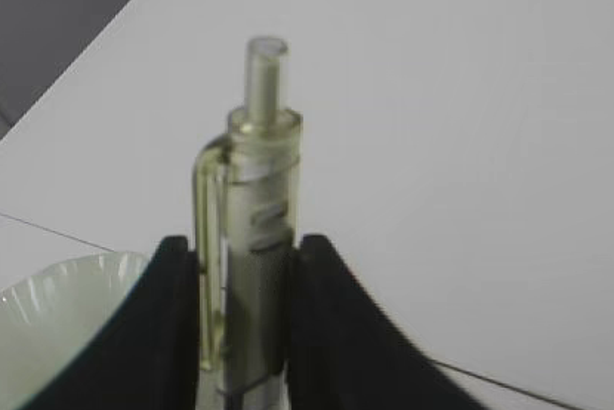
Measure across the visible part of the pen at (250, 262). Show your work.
True size ≈ 1.3 cm
Endpoints: (200, 259), (286, 265)
Size in pixels = √((286 - 200)² + (265 - 259)²) = 86 px
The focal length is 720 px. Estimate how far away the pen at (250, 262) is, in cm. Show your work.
Depth = focal length · true size / size in pixels = 720 · 1.3 / 86 = 10.9 cm
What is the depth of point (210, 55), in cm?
63.3
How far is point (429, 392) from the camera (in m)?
0.074
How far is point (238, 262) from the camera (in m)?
0.106
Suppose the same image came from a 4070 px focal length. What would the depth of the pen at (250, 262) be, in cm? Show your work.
Depth = focal length · true size / size in pixels = 4070 · 1.3 / 86 = 61.5 cm
